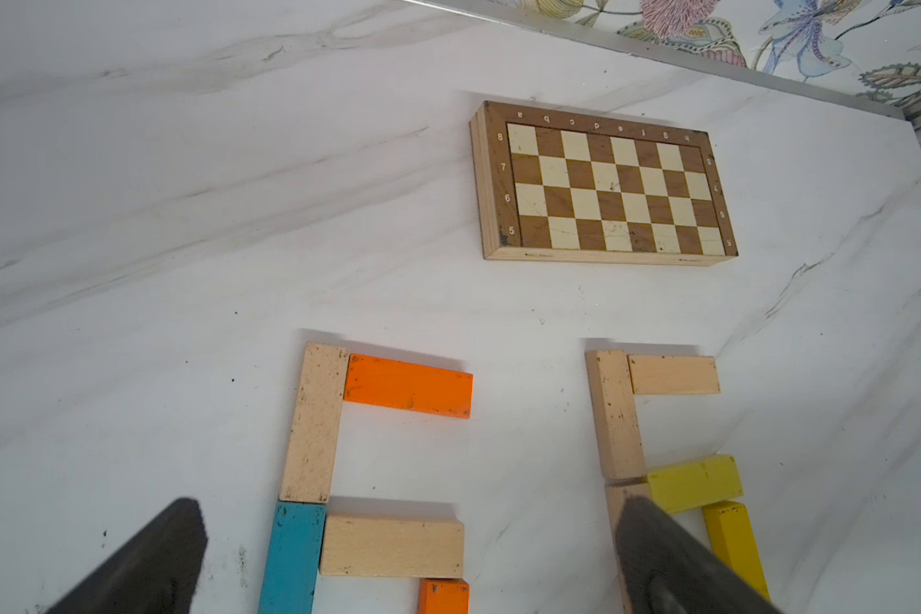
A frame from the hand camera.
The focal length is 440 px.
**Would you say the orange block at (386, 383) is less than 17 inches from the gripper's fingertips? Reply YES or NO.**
YES

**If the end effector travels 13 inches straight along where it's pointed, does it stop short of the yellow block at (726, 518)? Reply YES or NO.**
NO

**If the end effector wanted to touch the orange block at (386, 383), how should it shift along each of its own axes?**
0.7 inches left, 4.0 inches down, 6.6 inches forward

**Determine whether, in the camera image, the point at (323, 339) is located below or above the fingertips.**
above

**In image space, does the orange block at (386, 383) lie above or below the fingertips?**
above

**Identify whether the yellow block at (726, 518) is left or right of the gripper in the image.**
right

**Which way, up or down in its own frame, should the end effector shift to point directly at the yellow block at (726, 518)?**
down

